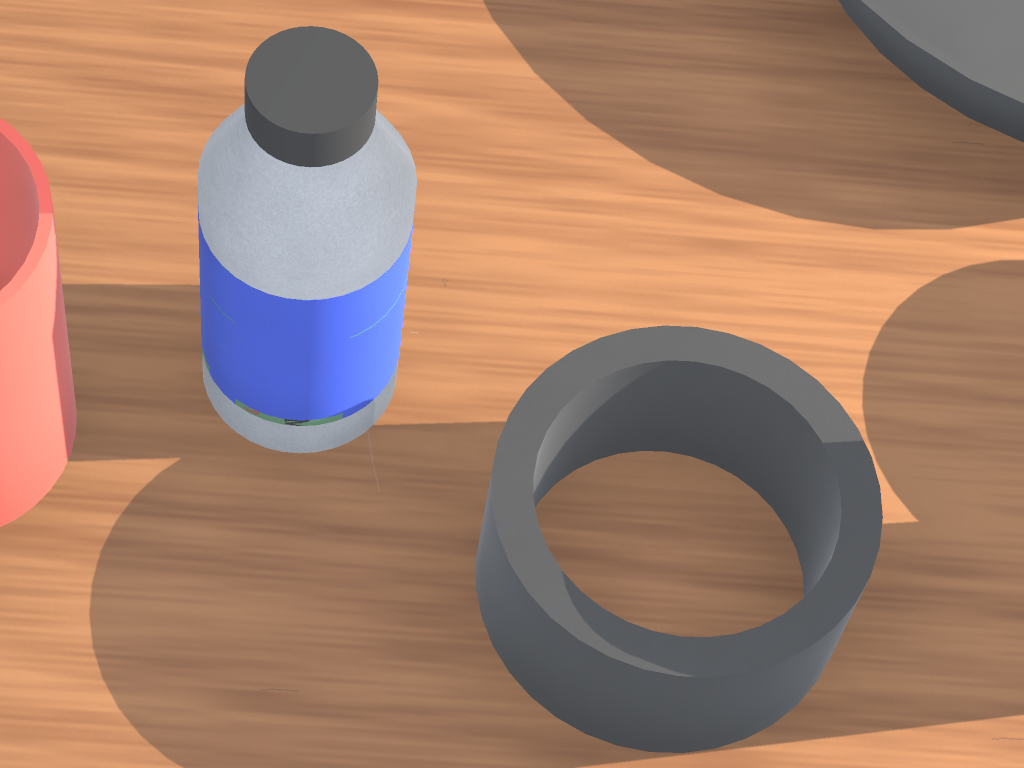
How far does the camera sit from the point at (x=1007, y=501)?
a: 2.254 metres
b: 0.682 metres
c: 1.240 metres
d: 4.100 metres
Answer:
b
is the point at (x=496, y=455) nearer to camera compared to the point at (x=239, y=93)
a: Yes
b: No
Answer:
a
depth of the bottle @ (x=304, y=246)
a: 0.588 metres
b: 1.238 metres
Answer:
a
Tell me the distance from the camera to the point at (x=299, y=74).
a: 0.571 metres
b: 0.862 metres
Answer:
a
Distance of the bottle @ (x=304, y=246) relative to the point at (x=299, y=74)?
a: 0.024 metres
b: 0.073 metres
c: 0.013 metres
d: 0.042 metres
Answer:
d
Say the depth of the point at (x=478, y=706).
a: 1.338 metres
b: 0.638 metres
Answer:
b
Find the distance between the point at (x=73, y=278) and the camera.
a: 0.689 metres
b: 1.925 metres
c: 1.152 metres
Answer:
a
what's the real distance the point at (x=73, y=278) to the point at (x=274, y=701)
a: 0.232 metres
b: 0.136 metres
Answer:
b
